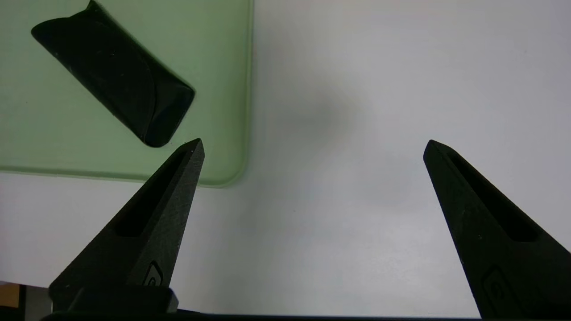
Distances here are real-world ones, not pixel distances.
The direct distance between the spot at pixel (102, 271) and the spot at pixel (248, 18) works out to 29 cm.
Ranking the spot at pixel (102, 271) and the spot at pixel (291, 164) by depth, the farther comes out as the spot at pixel (291, 164).
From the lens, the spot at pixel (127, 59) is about 29 cm away.
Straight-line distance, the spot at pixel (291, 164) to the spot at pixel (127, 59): 19 cm.
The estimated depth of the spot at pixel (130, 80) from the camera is 28 cm.
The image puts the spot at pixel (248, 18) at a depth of 30 cm.
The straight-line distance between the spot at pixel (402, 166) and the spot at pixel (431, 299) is 13 cm.
